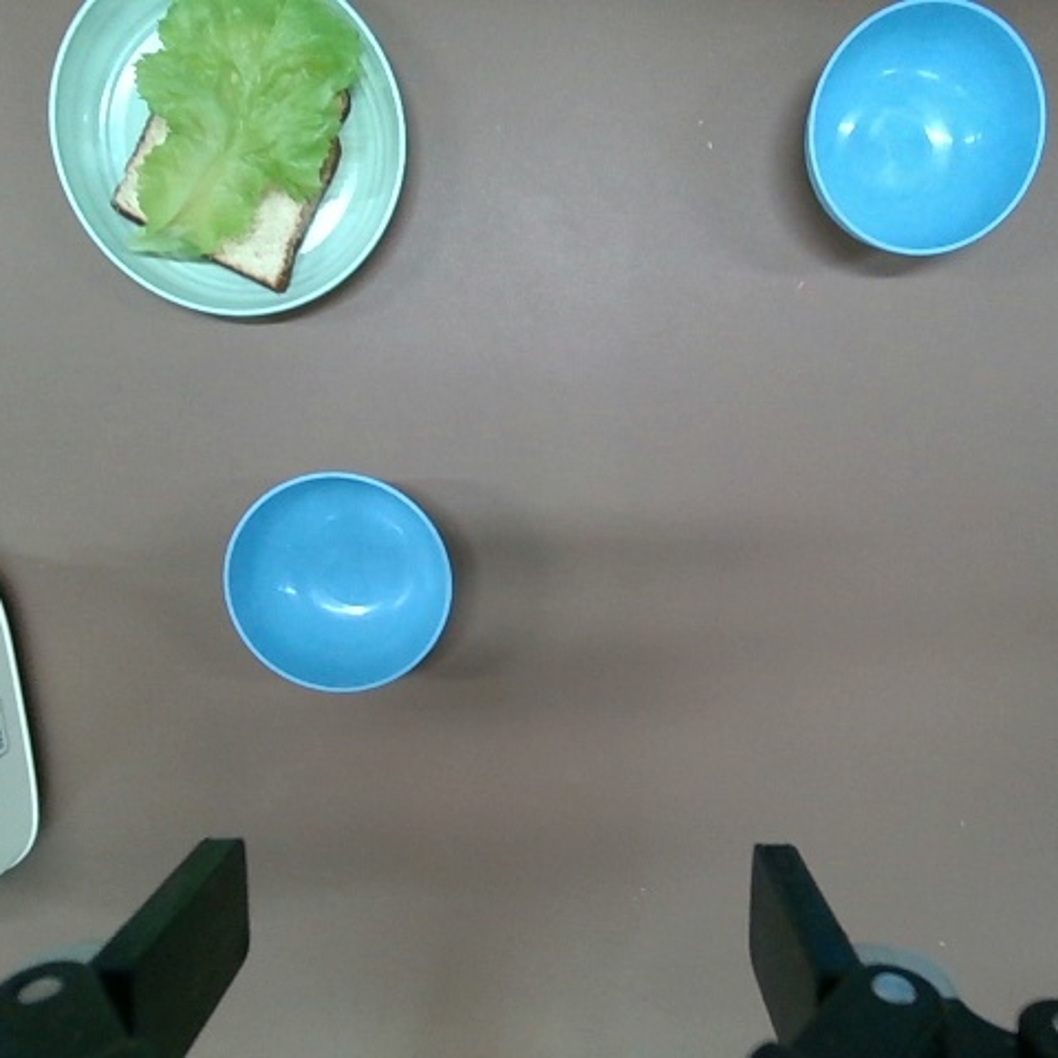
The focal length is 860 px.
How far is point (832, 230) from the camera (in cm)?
52.7
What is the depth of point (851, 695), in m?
0.59
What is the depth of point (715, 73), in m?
0.51
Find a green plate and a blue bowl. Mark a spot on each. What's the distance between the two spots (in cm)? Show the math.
Green plate: at (98, 109), depth ≈ 48.6 cm
Blue bowl: at (926, 126), depth ≈ 50.7 cm
Difference across the image ≈ 48.5 cm
Depth difference = 50.7 − 48.6 = 2.1 cm
Straight-line distance = √(difference across the image² + depth difference²) = √(48.5² + 2.1²) = 48.5 cm
